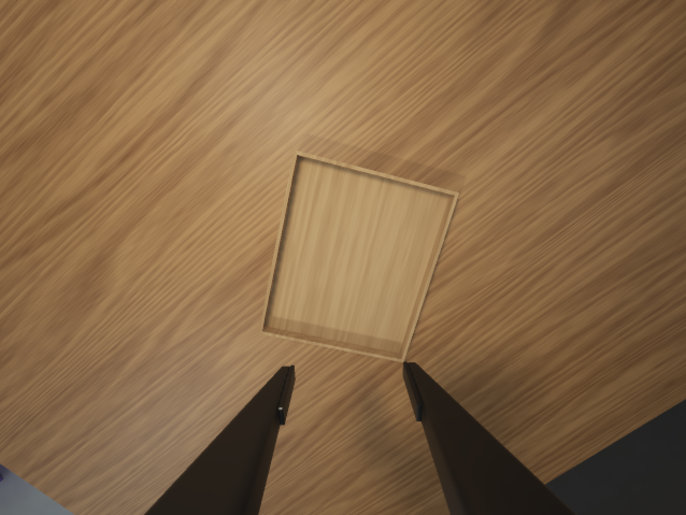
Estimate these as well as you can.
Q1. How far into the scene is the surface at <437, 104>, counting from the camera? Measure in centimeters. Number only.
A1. 29.3

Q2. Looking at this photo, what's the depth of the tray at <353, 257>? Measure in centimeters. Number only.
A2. 32.4

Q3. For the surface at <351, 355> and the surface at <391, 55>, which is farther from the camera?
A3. surface at <351, 355>

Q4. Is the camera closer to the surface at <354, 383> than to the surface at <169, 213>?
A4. no

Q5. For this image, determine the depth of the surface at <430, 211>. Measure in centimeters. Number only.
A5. 31.5

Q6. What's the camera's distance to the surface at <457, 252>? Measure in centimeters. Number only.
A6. 33.0

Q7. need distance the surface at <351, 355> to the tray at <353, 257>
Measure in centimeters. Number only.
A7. 12.5

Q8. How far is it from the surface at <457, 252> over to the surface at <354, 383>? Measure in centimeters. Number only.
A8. 20.5

